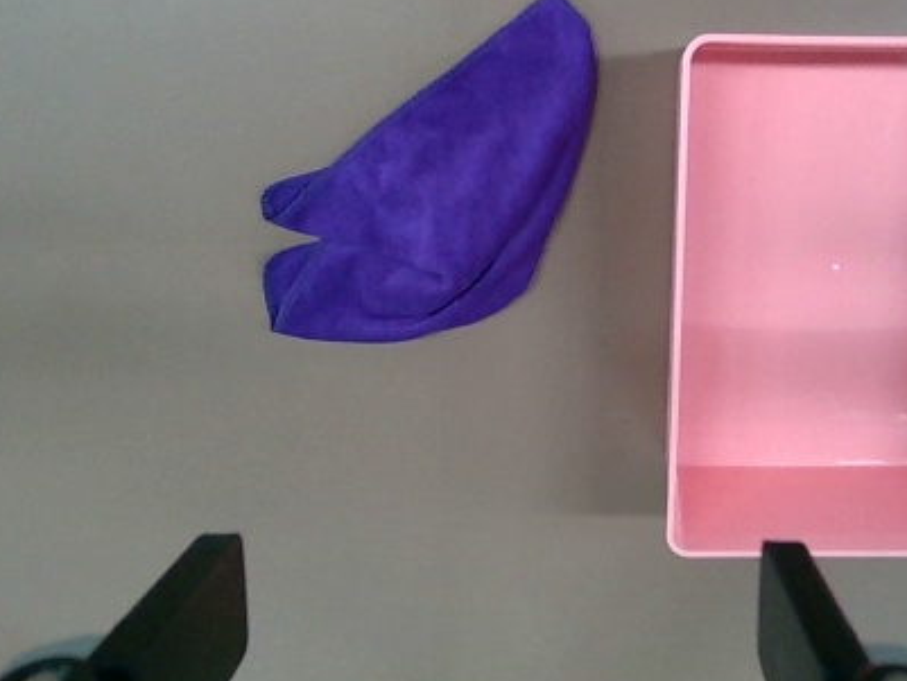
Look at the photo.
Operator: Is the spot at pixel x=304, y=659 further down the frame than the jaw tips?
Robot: Yes.
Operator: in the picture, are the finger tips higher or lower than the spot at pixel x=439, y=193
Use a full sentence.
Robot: The finger tips are lower in the picture.
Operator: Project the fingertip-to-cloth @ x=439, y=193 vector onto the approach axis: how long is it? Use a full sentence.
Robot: Measured along the approach axis, the fingertips are short of the cloth by 43.1cm.
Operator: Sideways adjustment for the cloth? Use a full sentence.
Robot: The lateral shift required before the jaws line up with the cloth is 7.1cm to the left.
